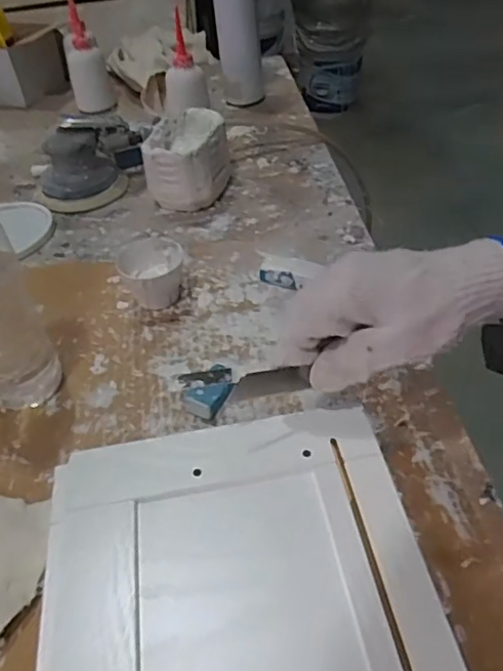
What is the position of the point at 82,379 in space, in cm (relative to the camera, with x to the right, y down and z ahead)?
(-14.6, 3.8, 52.3)

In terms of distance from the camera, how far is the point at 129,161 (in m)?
0.800

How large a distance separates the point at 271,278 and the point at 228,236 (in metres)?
0.106

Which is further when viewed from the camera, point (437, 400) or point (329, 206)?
point (329, 206)

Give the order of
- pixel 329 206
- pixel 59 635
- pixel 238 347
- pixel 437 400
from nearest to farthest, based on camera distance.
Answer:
pixel 59 635 < pixel 437 400 < pixel 238 347 < pixel 329 206

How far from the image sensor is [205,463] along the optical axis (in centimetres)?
35.0

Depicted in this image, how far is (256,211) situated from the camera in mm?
709

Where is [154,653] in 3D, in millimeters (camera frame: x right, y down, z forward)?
(-45, 145, 287)

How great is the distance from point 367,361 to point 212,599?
14.4 centimetres

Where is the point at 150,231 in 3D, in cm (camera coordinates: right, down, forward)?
(-11.8, -12.2, 68.9)

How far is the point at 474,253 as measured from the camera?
1.076 ft

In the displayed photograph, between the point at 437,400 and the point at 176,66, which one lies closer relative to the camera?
the point at 437,400

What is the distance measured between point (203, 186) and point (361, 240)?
19.4 cm

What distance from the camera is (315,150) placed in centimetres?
80.3

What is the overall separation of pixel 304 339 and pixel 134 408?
21.5 cm

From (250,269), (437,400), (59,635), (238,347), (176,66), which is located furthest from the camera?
(176,66)

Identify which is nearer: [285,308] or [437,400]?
[437,400]

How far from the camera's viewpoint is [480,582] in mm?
378

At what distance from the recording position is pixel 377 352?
1.076 feet

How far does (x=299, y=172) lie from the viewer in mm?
767

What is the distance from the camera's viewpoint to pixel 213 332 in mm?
552

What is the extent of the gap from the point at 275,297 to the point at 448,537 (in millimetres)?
266

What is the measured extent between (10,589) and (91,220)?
0.447 meters
